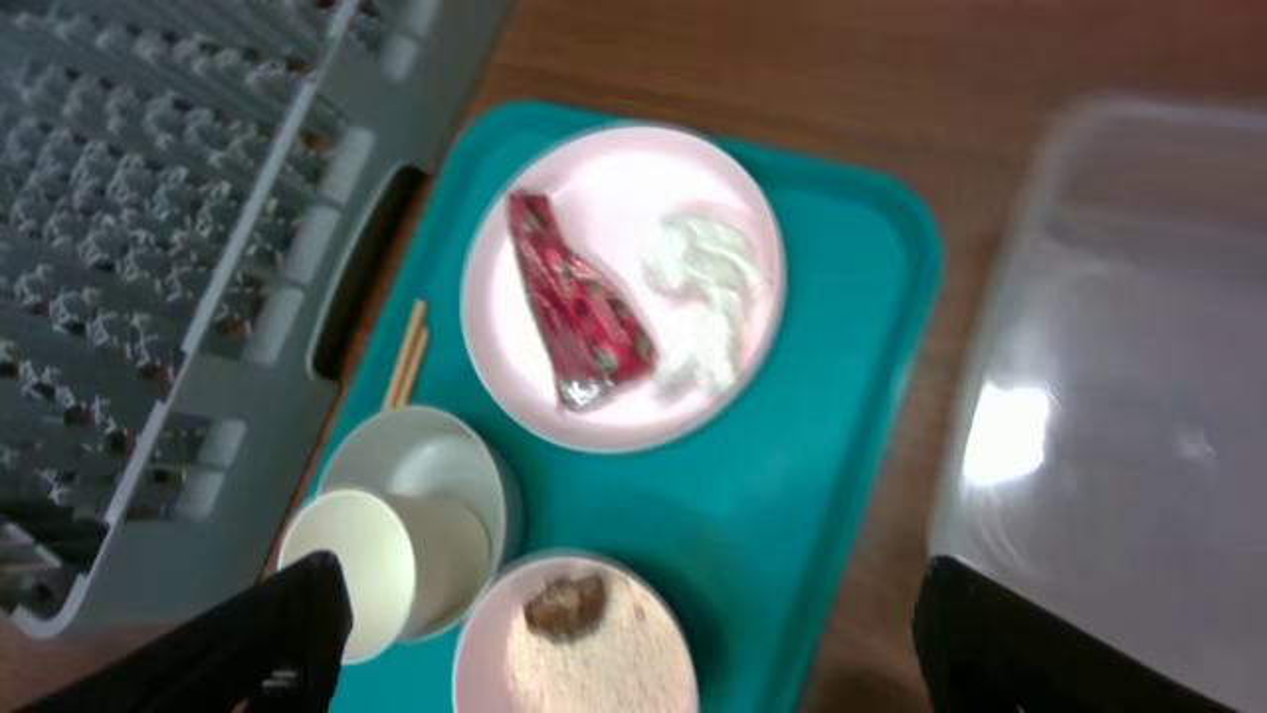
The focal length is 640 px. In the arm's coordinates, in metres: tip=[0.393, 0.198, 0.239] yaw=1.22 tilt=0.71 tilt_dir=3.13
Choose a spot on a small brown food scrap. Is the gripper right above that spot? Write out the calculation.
Small brown food scrap: at (565, 611)
Going straight down, the gripper lands at: (762, 533)
Gap right in the picture: about -0.098 m
Gap up in the picture: about -0.039 m
Picture right, in the arm's axes = (cos(yaw), sin(yaw)) = (cos(1.22), sin(1.22)) = (0.344, 0.939)
Picture up, in the arm's axes = (-sin(yaw), cos(yaw)) = (-0.939, 0.344)
Move = gap right * picture right + gap up * picture up = -0.098 * (0.344, 0.939) + (-0.039) * (-0.939, 0.344) = (0.003, -0.105) m
Goal = tip + move = (0.393, 0.198) + (0.003, -0.105) = (0.396, 0.093) m
Distance to move = sqrt(0.003^2 + (-0.105)^2) = 0.105 m
Lined up (within 0.02 m)? 0.105 >= 0.02, so no
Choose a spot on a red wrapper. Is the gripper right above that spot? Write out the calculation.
Red wrapper: at (600, 347)
Going straight down, the gripper lands at: (762, 533)
Gap right in the picture: about -0.080 m
Gap up in the picture: about 0.095 m
Picture right, in the arm's axes = (cos(yaw), sin(yaw)) = (cos(1.22), sin(1.22)) = (0.344, 0.939)
Picture up, in the arm's axes = (-sin(yaw), cos(yaw)) = (-0.939, 0.344)
Move = gap right * picture right + gap up * picture up = -0.080 * (0.344, 0.939) + 0.095 * (-0.939, 0.344) = (-0.117, -0.042) m
Goal = tip + move = (0.393, 0.198) + (-0.117, -0.042) = (0.276, 0.156) m
Distance to move = sqrt((-0.117)^2 + (-0.042)^2) = 0.124 m
Lined up (within 0.02 m)? 0.124 >= 0.02, so no
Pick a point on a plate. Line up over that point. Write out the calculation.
Plate: at (626, 177)
Going straight down, the gripper lands at: (762, 533)
Gap right in the picture: about -0.070 m
Gap up in the picture: about 0.200 m
Picture right, in the arm's axes = (cos(yaw), sin(yaw)) = (cos(1.22), sin(1.22)) = (0.344, 0.939)
Picture up, in the arm's axes = (-sin(yaw), cos(yaw)) = (-0.939, 0.344)
Move = gap right * picture right + gap up * picture up = -0.070 * (0.344, 0.939) + 0.200 * (-0.939, 0.344) = (-0.212, 0.003) m
Goal = tip + move = (0.393, 0.198) + (-0.212, 0.003) = (0.181, 0.201) m
Distance to move = sqrt((-0.212)^2 + 0.003^2) = 0.212 m
Already lined up (within 0.02 m)? 0.212 >= 0.02, so no
